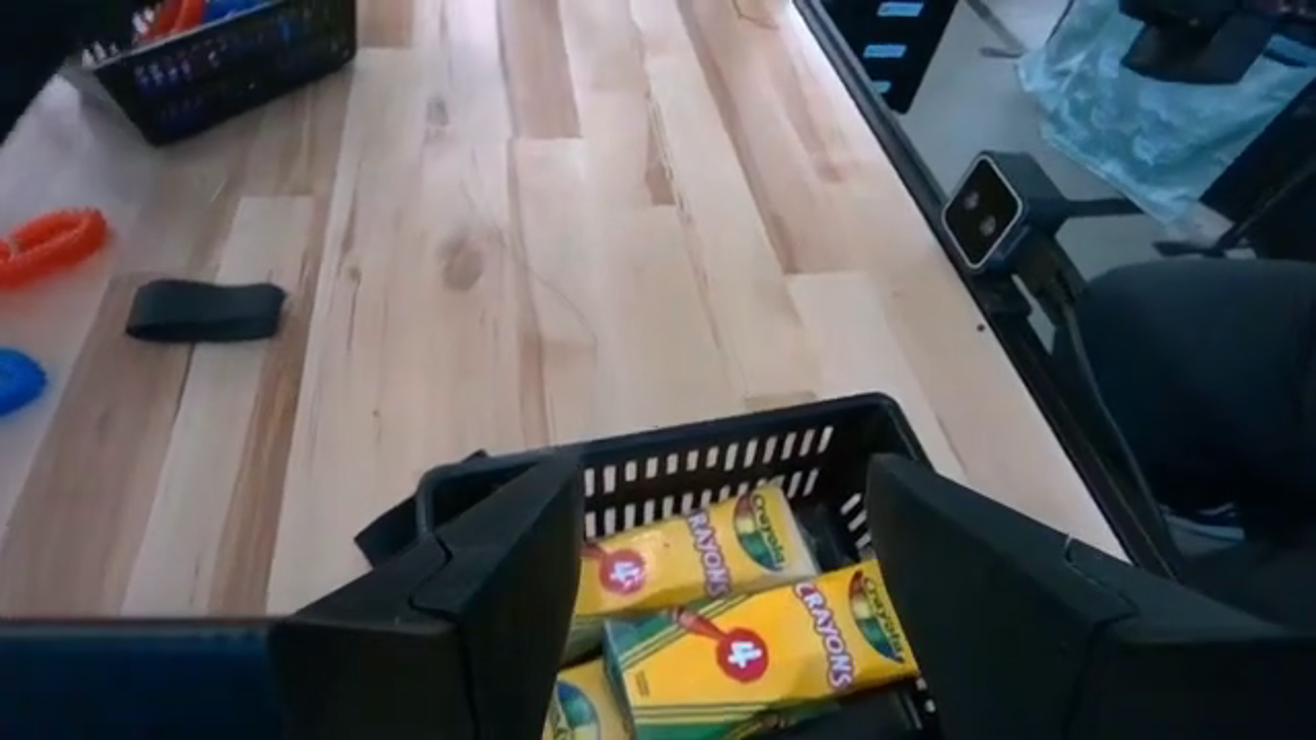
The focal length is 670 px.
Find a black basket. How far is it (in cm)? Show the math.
Position in the image: (179, 83)
Edge pixels: (101, 102), (356, 37)
Apparent span = √((356 − 101)² + (102 − 37)²) = 263 px
Actual span ≈ 13.8 cm
Distance from the camera = focal length × actual span ÷ apparent span = 670 × 13.8 ÷ 263 = 35.2 cm
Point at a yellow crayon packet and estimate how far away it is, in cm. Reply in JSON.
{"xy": [737, 660], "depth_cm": 18.6}
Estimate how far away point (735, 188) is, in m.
0.374
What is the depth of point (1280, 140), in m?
1.632
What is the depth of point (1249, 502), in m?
0.728
